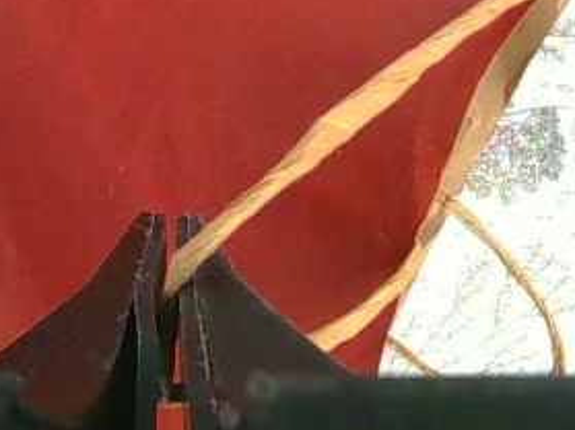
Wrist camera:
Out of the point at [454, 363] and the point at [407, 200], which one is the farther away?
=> the point at [454, 363]
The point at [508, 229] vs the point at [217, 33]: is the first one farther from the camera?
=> yes
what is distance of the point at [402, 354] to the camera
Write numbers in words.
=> three hundred ninety-three millimetres
